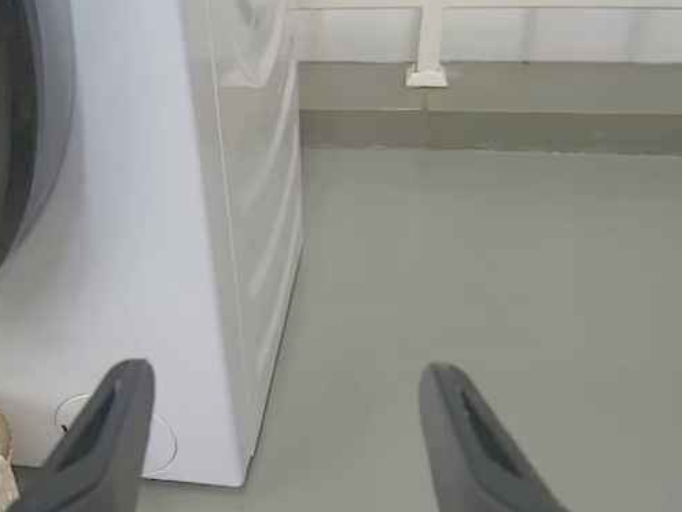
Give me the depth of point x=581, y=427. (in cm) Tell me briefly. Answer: Approximately 66.9 cm.
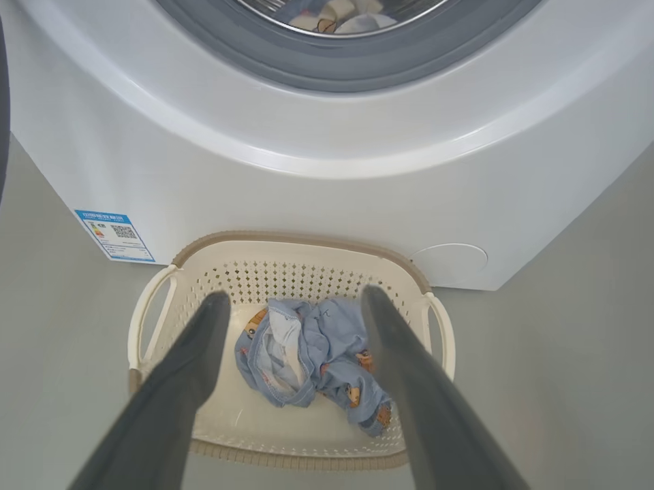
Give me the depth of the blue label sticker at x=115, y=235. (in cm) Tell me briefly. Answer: Approximately 41.1 cm.
